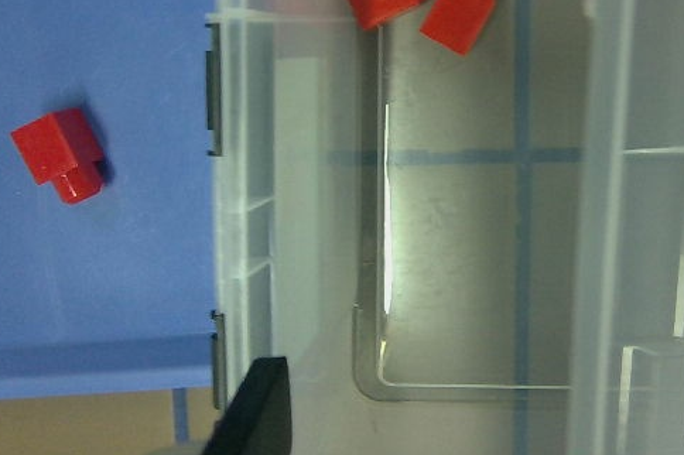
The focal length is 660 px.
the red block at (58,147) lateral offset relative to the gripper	left 24.7 cm
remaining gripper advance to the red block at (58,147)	24.7 cm
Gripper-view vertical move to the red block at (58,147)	up
